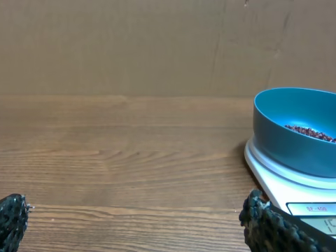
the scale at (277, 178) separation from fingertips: 290 mm
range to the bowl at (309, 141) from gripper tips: 254 mm
